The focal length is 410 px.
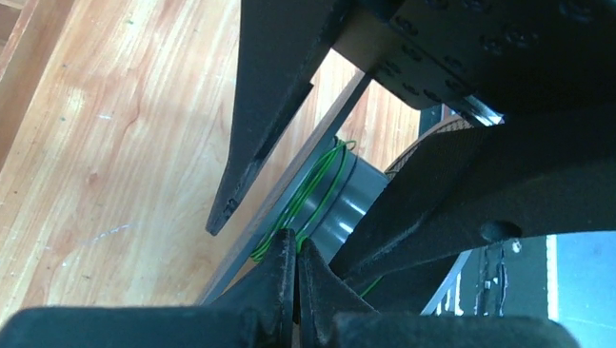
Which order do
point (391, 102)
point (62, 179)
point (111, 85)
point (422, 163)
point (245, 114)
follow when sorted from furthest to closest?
1. point (391, 102)
2. point (111, 85)
3. point (62, 179)
4. point (422, 163)
5. point (245, 114)

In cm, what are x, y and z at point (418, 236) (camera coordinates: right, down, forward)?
(2.9, 1.6, 10.8)

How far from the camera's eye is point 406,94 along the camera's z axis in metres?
0.14

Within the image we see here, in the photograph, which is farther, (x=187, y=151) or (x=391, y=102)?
(x=391, y=102)

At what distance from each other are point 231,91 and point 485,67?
291 millimetres

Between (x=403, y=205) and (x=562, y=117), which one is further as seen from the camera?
(x=403, y=205)

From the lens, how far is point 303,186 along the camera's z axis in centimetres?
20.8

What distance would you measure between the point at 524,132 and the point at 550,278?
374 millimetres

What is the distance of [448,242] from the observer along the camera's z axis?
10.4 cm

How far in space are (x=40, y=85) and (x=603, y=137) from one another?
35.4 centimetres

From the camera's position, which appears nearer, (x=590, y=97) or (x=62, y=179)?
(x=590, y=97)

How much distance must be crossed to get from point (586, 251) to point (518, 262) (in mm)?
95

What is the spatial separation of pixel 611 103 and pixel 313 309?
66mm

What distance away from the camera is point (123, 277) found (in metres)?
0.28

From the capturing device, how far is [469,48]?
8.9 centimetres

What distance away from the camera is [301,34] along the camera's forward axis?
0.08 metres

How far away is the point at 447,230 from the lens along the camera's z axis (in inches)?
4.00

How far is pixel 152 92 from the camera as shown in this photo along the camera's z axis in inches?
13.21

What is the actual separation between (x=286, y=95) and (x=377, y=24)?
33 mm

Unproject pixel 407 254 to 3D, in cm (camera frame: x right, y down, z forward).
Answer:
(2.8, 2.2, 11.3)

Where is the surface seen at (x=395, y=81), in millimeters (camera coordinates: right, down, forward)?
(29, -30, 137)

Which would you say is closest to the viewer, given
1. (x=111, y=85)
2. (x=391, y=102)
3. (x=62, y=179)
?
(x=62, y=179)

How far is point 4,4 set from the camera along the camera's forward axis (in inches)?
10.72
